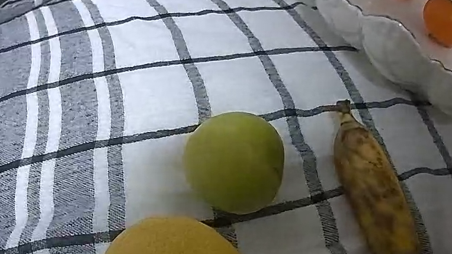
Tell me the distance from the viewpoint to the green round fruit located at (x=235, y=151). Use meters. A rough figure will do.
approx. 0.15 m
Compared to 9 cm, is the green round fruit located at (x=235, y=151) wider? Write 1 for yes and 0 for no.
0
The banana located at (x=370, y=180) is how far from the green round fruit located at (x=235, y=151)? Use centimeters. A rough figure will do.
approx. 7 cm
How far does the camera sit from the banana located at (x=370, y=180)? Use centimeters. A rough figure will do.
approx. 16 cm
